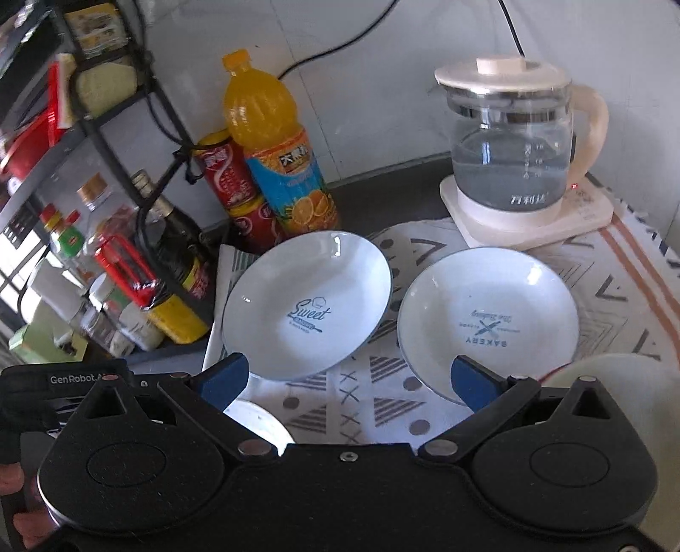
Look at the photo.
<question>What's the camera depth reading for the surface at (x=235, y=54)? Tell me briefly.</question>
<answer>The surface at (x=235, y=54) sits about 25.3 cm away.</answer>
<question>What depth would a depth sensor at the camera report for the surface at (x=566, y=268)? Tell me briefly.</question>
<answer>Roughly 29.4 cm.</answer>
<question>Give the 3D distance separating the surface at (x=510, y=240) and the surface at (x=566, y=268). Tell me briefly.</question>
<answer>Best guess: 7.5 cm.</answer>
<question>Let me know the depth of the surface at (x=359, y=155). Tell me briefly.</question>
<answer>42.7 cm from the camera.</answer>
<question>How far away from the viewer does the surface at (x=421, y=289) sit? Tell me briefly.</question>
<answer>31.1 cm.</answer>
<question>Can you measure the surface at (x=585, y=163) to the surface at (x=421, y=289)? Tell me briefly.</question>
<answer>It's about 27.7 cm.</answer>
